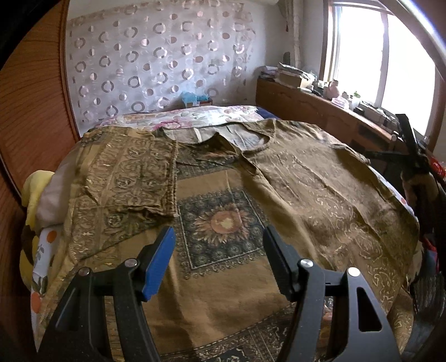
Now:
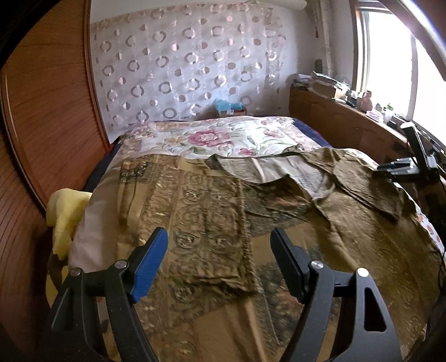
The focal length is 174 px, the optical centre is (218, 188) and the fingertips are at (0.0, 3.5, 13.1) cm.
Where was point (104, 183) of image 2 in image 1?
[70, 154]
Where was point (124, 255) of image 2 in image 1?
[74, 191]
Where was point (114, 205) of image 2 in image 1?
[74, 163]
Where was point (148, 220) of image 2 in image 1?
[96, 167]
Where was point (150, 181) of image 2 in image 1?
[102, 143]
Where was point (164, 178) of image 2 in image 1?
[113, 141]
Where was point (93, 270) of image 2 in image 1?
[53, 212]
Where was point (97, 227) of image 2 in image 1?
[60, 183]
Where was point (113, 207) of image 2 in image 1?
[73, 164]
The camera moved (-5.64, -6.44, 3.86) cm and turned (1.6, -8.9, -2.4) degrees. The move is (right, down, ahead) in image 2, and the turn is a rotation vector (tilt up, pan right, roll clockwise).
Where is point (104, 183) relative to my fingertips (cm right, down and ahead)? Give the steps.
Same point in image 1: (70, 154)
Lens distortion: too large to triangulate
Depth by eye ≈ 24.4 cm
Right of the camera ≈ -18.8 cm
Down from the camera ≈ -0.8 cm
Offset = (right, down, depth) − fingertips = (-18.8, -0.8, 24.4) − (0.0, 3.5, 13.1) = (-18.8, -4.3, 11.3) cm
Would the fingertips close on that exact spot? no
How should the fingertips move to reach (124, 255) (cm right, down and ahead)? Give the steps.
Same point in image 1: (74, 191)
Lens distortion: too large to triangulate
Depth by eye ≈ 14.8 cm
Right of the camera ≈ -9.5 cm
Down from the camera ≈ 6.7 cm
Offset = (right, down, depth) − fingertips = (-9.5, 6.7, 14.8) − (0.0, 3.5, 13.1) = (-9.5, 3.2, 1.7) cm
Would the fingertips close on that exact spot? no
